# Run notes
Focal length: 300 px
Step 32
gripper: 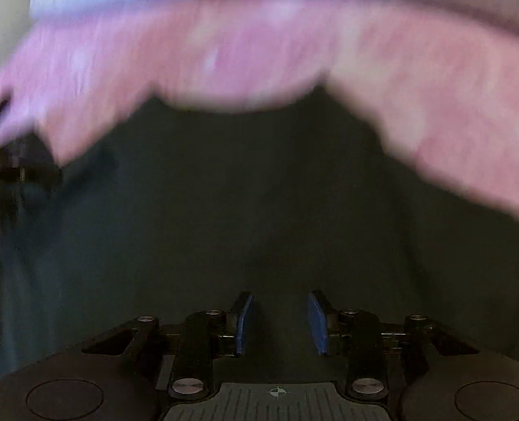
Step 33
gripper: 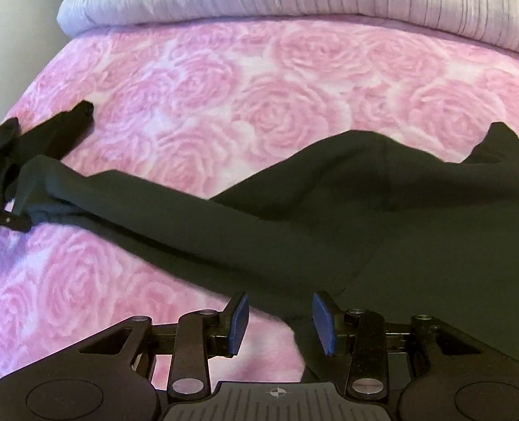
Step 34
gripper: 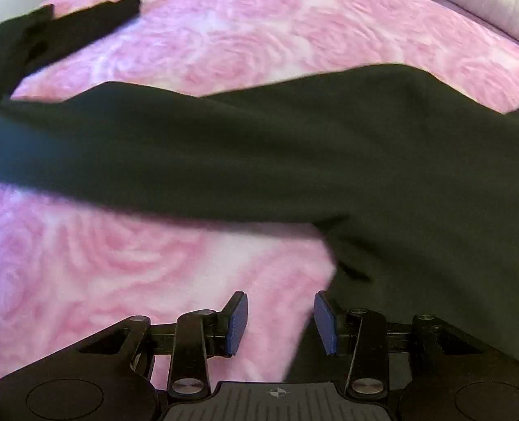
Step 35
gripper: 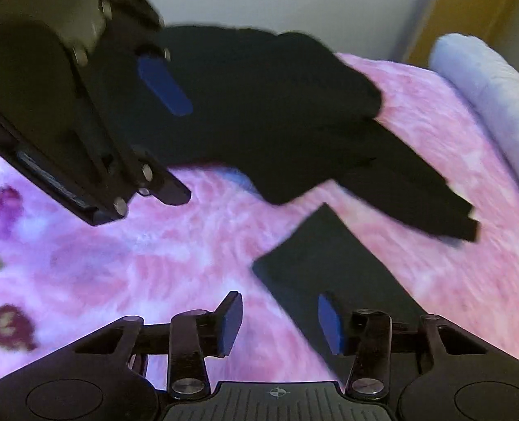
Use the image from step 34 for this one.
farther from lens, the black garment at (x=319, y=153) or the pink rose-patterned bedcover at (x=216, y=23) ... the pink rose-patterned bedcover
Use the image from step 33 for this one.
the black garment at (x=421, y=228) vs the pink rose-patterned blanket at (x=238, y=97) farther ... the pink rose-patterned blanket
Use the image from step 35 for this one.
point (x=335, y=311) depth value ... 4.0 in
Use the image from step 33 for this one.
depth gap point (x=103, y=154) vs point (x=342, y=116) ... 2.2 in
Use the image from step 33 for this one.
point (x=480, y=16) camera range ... 9.2 in
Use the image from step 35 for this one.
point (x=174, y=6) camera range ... 35.3 in
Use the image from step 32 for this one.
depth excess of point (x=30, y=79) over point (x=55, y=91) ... 2.1 in
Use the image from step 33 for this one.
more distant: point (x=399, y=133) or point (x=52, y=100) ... point (x=52, y=100)
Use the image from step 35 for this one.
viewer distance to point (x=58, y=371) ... 1.9 in
